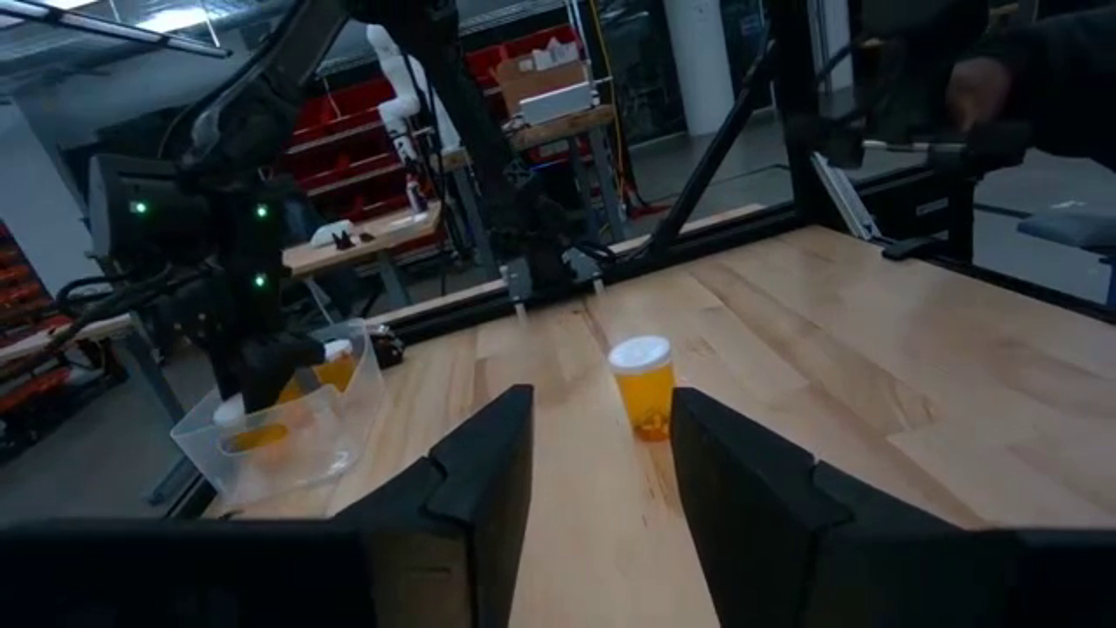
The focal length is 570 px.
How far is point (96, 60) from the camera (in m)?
4.182
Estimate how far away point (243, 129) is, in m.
0.451
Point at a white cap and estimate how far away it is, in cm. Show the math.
Pixel: (640, 354)
Endpoints: (609, 355), (670, 355)
Span in the image = 670 - 609 = 61 px
Real span ≈ 4.5 cm
Depth = focal length * real span / span in the image = 570 * 4.5 / 61 = 42.0 cm
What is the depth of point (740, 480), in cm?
7.5
